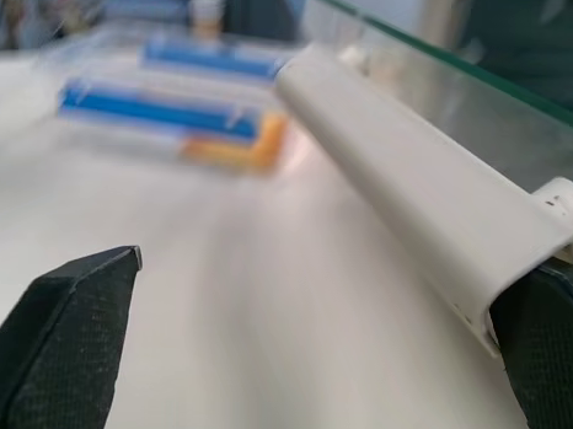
Comparing the surface at (455,291) and the surface at (62,349), the more distant object is the surface at (455,291).
Comparing the surface at (370,414) and the surface at (107,258), the more distant object is the surface at (370,414).
Comparing the surface at (518,256) and the surface at (421,144), the more distant object is the surface at (421,144).
Seen from the camera, the surface at (71,284) lies at a depth of 73 millimetres.
